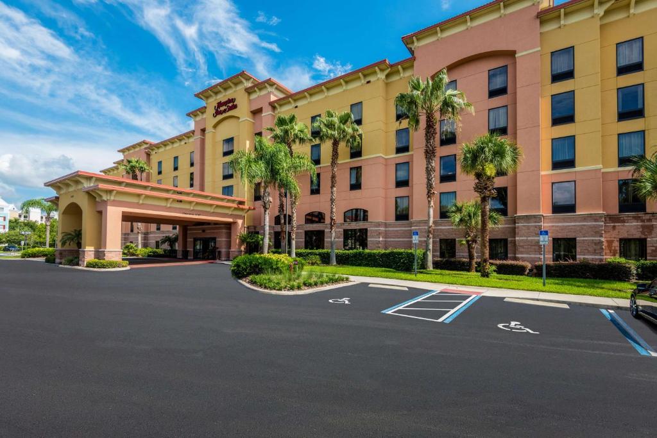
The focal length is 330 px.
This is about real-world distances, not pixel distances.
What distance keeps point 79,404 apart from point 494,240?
1014 inches

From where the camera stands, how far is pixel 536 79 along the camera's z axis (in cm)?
2316

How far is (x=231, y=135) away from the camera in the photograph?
4034 centimetres

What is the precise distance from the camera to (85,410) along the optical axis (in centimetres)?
421

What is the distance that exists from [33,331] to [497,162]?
21070 mm

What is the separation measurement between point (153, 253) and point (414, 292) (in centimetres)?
3944

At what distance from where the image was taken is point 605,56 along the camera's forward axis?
2216 cm

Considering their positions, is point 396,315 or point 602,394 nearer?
point 602,394

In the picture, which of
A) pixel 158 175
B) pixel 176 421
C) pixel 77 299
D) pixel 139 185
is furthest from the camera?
pixel 158 175

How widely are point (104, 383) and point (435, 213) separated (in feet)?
82.9

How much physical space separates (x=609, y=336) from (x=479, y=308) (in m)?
3.69

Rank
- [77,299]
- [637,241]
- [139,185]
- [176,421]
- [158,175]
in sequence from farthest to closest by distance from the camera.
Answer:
[158,175] → [139,185] → [637,241] → [77,299] → [176,421]

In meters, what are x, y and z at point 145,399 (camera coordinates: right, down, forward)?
(-2.52, 2.48, 4.50)

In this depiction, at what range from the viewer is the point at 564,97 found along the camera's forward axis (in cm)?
2278

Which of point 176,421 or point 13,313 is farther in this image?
point 13,313

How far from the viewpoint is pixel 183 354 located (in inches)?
247

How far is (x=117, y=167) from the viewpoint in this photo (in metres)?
59.3

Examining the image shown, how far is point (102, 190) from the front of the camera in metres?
25.5

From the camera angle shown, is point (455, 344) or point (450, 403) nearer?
point (450, 403)

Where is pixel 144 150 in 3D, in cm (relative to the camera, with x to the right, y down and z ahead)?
(-3007, -1119, 5331)

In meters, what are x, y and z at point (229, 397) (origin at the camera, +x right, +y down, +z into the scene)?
(-1.39, 2.51, 4.59)

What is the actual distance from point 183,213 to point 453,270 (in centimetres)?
2421

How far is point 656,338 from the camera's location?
26.2ft
